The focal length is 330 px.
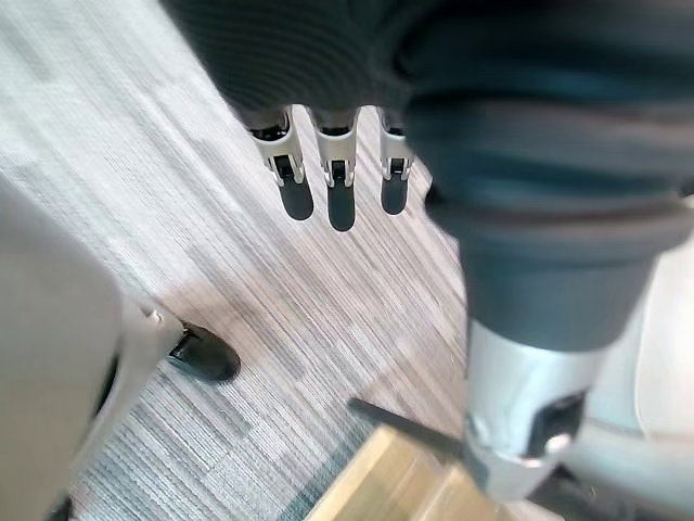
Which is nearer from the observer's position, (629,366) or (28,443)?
(28,443)

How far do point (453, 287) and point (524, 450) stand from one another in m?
0.727

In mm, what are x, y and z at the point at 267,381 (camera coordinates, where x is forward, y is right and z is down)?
(567, -154, 192)

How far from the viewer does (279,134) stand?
11.8cm

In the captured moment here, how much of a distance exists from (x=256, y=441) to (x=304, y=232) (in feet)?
1.230

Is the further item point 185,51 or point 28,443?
point 185,51

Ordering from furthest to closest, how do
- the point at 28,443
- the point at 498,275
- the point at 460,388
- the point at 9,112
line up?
the point at 460,388, the point at 9,112, the point at 28,443, the point at 498,275

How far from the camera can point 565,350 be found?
0.211 feet

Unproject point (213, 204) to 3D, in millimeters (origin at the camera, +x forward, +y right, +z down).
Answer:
(573, -250, -116)

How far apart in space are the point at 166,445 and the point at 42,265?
44.3 centimetres

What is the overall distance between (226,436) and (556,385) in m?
0.579

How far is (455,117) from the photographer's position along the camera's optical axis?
0.174 ft

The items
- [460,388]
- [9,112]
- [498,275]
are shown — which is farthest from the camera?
[460,388]

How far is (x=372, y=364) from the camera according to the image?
25.77 inches

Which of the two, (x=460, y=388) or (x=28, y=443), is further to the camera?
(x=460, y=388)

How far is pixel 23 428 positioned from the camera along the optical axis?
141 mm

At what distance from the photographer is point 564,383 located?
0.067 m

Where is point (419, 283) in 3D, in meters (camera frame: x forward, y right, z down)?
(0.732, 0.142, 0.029)

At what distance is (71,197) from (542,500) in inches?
27.46

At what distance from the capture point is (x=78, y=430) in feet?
0.594

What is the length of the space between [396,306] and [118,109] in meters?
0.607

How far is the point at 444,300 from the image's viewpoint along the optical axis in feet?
2.484

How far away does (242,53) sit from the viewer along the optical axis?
0.192ft
